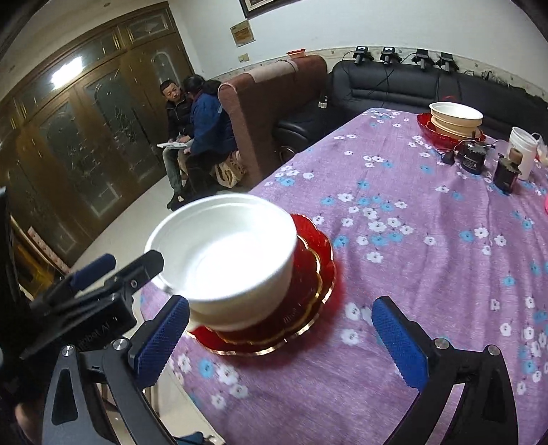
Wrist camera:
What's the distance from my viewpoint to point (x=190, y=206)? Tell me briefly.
Depth: 248 millimetres.
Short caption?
White bowl tipped over a red plate
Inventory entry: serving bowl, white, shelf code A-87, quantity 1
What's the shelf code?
The shelf code is A-87.
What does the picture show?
A black gripper is at a table where a white bowl is tilted over a red plate with a gold edge, with more dishes at the far end and people seated in the background.
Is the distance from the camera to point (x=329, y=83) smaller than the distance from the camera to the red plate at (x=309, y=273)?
no
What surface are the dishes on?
They are on a table with a purple floral covering.
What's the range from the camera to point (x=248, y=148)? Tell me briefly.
Roughly 1466 millimetres from the viewpoint.
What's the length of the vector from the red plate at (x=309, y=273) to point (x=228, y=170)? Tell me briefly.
Best guess: 1609 millimetres.
